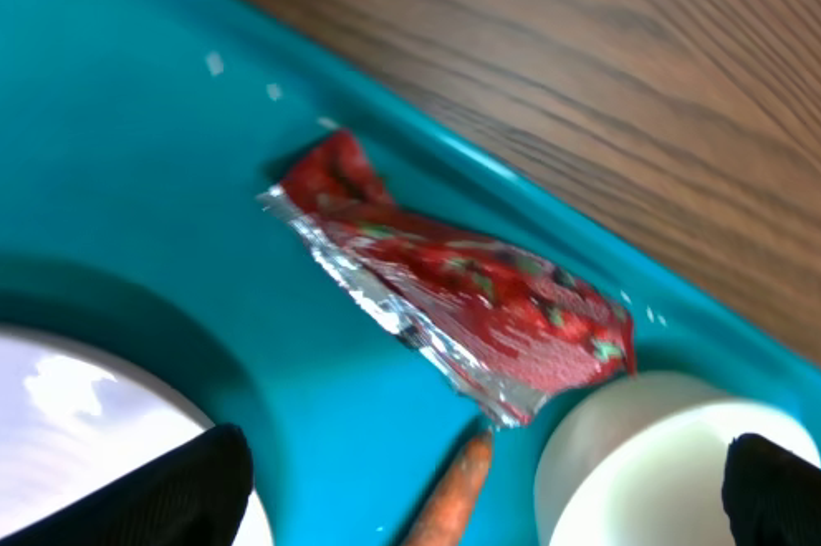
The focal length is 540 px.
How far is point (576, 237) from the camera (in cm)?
19.6
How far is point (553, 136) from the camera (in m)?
0.194
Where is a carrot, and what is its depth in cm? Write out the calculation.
Position in the image: (439, 528)
Opposite edges: (433, 491), (471, 513)
Apparent size = √((471 − 433)² + (513 − 491)²) = 44 px
Actual size ≈ 1.7 cm
Distance = focal length × actual size / apparent size = 540 × 1.7 / 44 = 20.9 cm
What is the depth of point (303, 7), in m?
0.162
